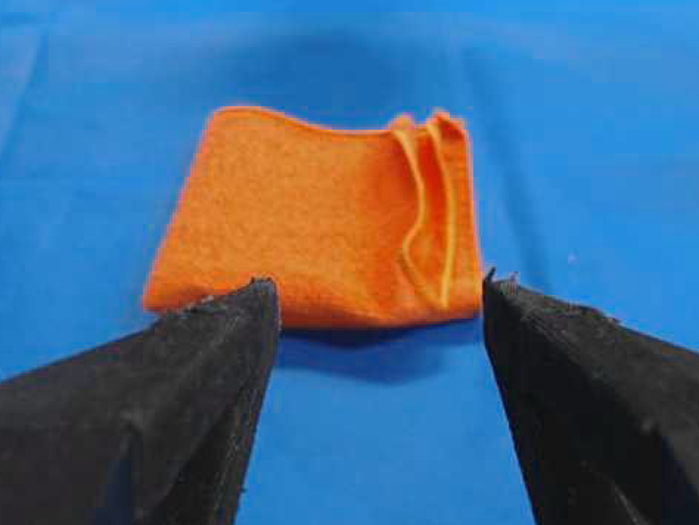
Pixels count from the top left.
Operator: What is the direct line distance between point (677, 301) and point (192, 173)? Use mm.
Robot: 242 mm.
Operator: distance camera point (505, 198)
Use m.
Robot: 0.48 m.
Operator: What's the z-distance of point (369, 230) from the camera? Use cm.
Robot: 45 cm.
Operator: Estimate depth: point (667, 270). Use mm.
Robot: 442 mm.
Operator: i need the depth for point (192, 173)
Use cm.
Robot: 47 cm.
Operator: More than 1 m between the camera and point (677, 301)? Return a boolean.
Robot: False
